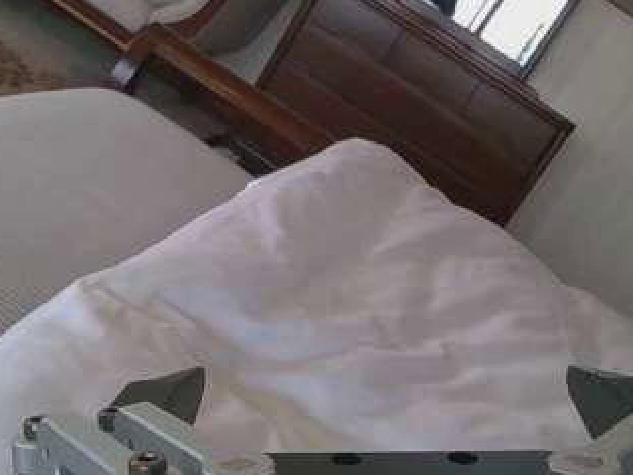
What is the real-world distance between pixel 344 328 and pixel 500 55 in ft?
9.514

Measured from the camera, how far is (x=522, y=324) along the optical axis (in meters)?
1.106

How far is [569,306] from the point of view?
1.409m

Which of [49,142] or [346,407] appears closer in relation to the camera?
[346,407]

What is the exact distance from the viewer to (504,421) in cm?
78.8

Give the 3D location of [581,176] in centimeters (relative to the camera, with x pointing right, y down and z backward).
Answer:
(118.3, -27.2, -351.2)

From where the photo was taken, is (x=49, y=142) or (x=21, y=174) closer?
(x=21, y=174)

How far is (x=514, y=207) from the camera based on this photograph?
3.122m

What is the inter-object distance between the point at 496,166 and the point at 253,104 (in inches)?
64.79

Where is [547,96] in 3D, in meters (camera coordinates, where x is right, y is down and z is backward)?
(1.019, -0.626, -3.464)

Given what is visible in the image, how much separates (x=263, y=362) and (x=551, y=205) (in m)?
3.111

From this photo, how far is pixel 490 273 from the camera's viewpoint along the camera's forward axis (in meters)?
1.238

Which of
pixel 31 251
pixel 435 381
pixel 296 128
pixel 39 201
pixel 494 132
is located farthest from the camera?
pixel 494 132

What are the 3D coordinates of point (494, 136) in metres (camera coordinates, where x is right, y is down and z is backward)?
(0.693, -0.394, -3.069)

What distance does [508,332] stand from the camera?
1040mm

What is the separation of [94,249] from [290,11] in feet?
8.644

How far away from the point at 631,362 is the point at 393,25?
80.69 inches

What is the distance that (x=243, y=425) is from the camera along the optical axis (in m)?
0.549

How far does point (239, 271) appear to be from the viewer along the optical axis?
723 millimetres

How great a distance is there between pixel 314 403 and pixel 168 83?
10.503 feet

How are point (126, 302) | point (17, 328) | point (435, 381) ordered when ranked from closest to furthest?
point (17, 328) → point (126, 302) → point (435, 381)

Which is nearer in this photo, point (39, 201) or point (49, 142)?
point (39, 201)

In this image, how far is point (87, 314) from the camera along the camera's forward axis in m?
0.533
